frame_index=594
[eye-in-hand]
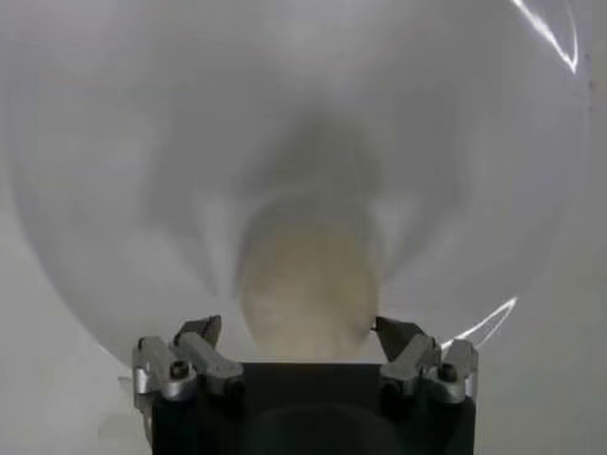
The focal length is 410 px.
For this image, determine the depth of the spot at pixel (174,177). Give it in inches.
Approx. 9.0 inches.
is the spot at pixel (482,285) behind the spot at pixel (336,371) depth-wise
Yes.
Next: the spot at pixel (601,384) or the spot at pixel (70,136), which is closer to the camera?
The spot at pixel (70,136).
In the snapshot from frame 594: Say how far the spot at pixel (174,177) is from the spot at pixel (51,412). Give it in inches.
Approx. 6.6 inches.
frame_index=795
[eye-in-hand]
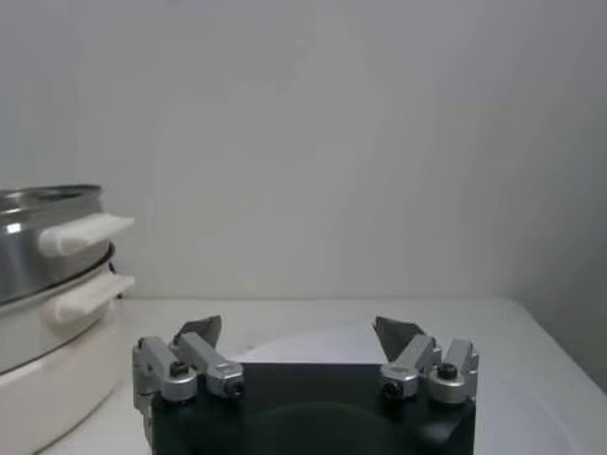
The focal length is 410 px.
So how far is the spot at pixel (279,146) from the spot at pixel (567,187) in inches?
Approx. 15.5 inches.
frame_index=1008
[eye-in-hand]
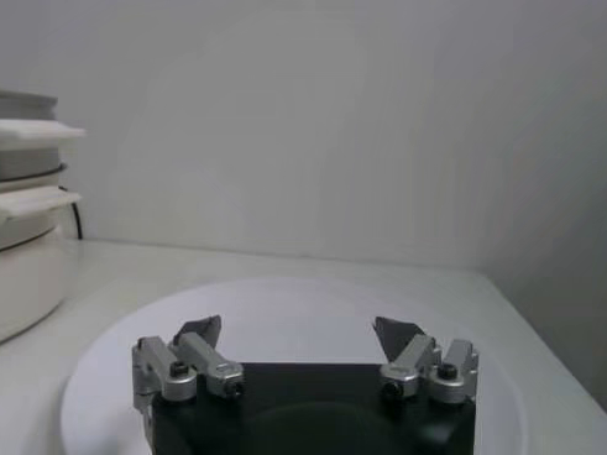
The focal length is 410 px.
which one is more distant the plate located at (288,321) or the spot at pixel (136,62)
The spot at pixel (136,62).
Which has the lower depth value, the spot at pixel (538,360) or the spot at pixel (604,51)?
The spot at pixel (538,360).
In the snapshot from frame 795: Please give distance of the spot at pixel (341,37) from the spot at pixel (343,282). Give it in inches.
Approx. 13.8 inches.
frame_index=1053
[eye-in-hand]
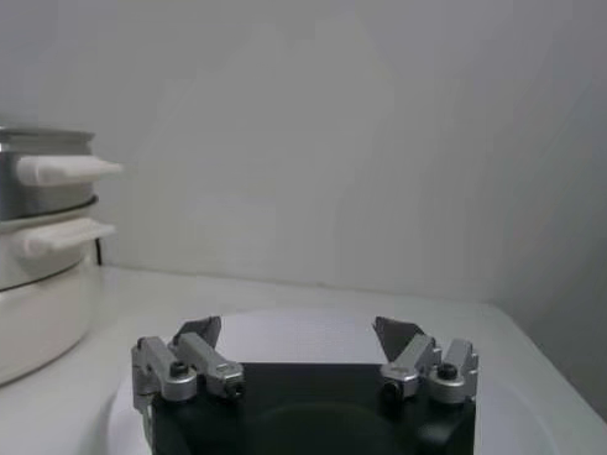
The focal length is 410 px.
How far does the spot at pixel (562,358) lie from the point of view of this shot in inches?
Approx. 23.8 inches.
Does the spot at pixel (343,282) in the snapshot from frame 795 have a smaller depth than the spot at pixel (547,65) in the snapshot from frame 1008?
No.
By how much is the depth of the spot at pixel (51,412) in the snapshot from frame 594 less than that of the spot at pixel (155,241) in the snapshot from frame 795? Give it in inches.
16.4 inches.
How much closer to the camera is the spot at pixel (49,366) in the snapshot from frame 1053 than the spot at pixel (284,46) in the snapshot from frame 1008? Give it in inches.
7.1 inches.
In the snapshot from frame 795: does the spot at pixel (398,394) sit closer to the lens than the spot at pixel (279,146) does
Yes.
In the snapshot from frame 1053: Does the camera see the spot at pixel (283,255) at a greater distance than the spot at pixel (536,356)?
Yes.
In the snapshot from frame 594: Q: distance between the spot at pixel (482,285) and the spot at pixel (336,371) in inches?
Approx. 5.7 inches.
